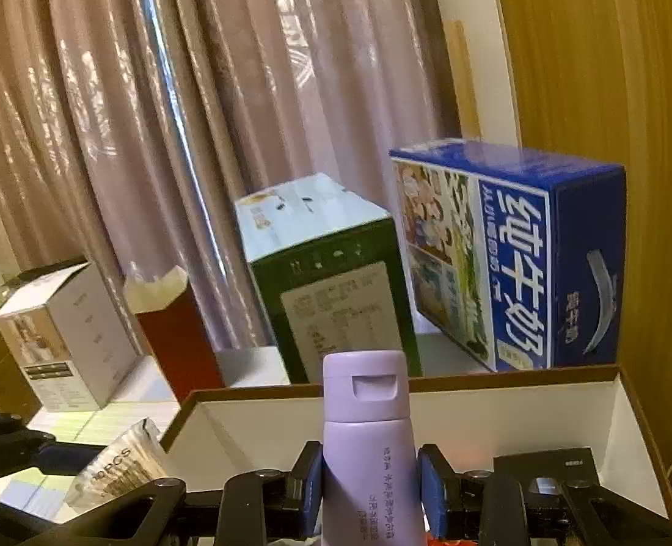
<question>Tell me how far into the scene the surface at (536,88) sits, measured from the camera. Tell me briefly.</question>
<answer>Roughly 424 millimeters.</answer>
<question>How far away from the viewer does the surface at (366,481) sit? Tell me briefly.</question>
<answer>About 115 millimeters.</answer>
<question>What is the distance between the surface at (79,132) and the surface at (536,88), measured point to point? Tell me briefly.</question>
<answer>Estimated: 1508 millimeters.</answer>
